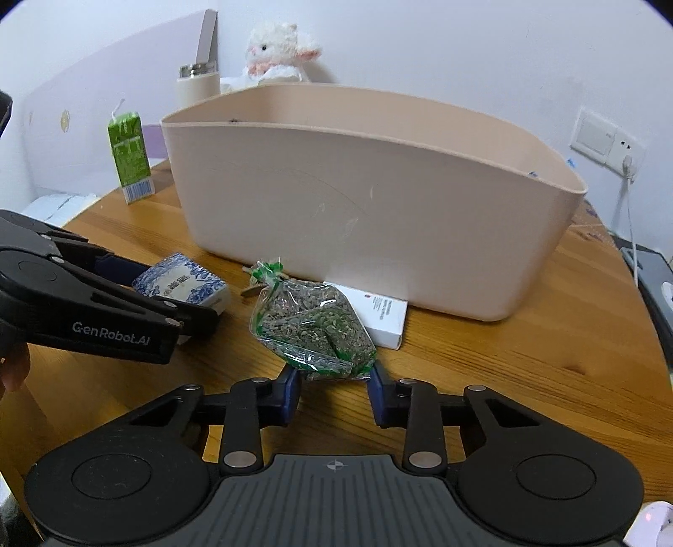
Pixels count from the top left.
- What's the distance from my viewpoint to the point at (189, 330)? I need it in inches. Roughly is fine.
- around 6in
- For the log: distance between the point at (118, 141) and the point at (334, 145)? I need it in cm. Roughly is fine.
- around 30cm
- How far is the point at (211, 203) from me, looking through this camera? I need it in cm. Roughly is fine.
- around 20cm
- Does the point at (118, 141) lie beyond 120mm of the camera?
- yes
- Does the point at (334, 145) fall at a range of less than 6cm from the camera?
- no
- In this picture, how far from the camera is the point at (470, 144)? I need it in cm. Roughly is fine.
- around 28cm
